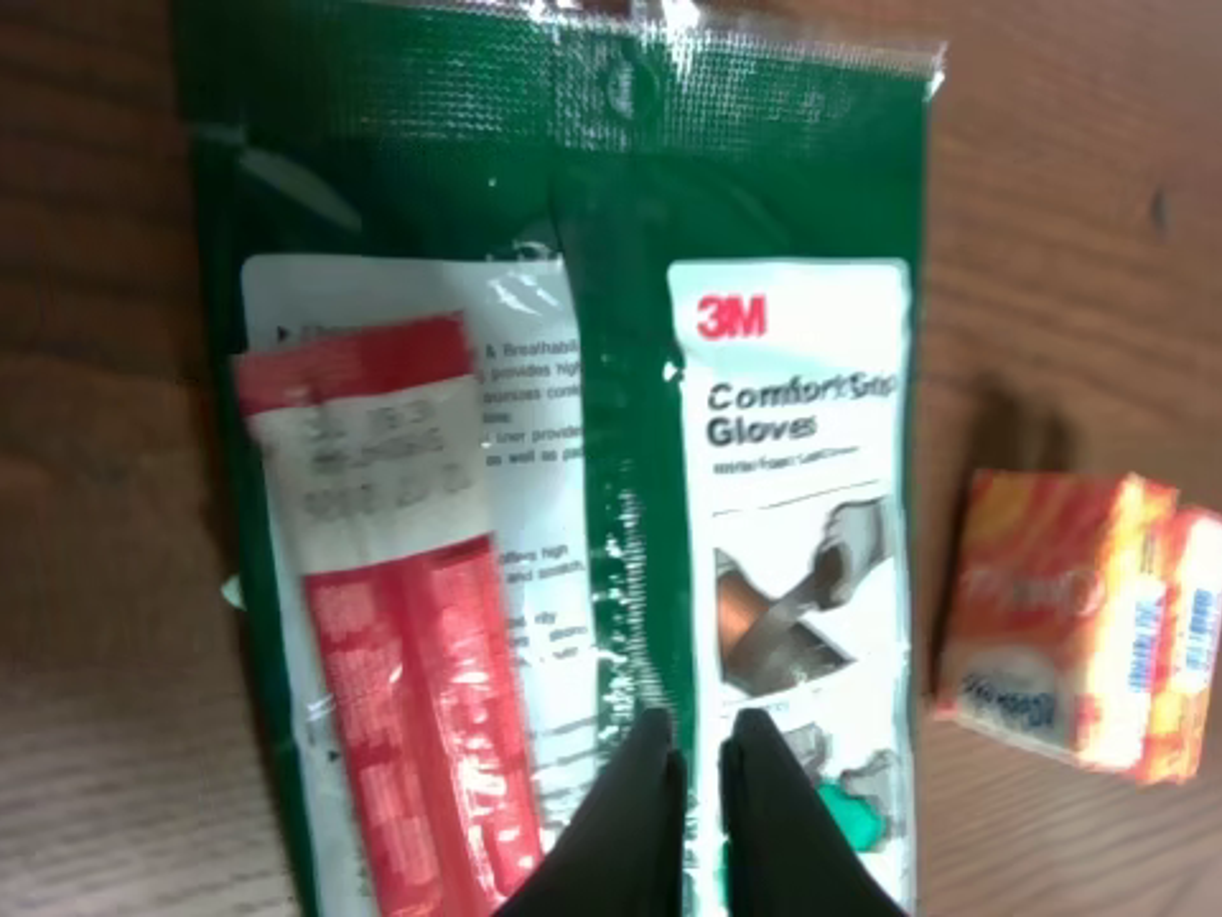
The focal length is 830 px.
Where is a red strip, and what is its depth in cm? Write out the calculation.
Location: (390, 357)
Endpoints: (236, 384), (467, 345)
Span in pixels = √((467 − 236)² + (384 − 345)²) = 234 px
Actual span ≈ 3.2 cm
Depth = focal length × actual span / span in pixels = 830 × 3.2 / 234 = 11.4 cm
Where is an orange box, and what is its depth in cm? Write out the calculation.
Location: (1047, 676)
Endpoints: (1037, 750), (1076, 478)
Span in pixels = √((1076 − 1037)² + (750 − 478)²) = 275 px
Actual span ≈ 7.1 cm
Depth = focal length × actual span / span in pixels = 830 × 7.1 / 275 = 21.4 cm
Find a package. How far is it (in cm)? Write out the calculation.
Location: (362, 406)
Endpoints: (320, 645), (502, 607)
Span in pixels = √((502 − 320)² + (645 − 607)²) = 186 px
Actual span ≈ 2.6 cm
Depth = focal length × actual span / span in pixels = 830 × 2.6 / 186 = 11.6 cm
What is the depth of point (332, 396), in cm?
11.7
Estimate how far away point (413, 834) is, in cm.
12.8
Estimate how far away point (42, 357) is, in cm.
13.1
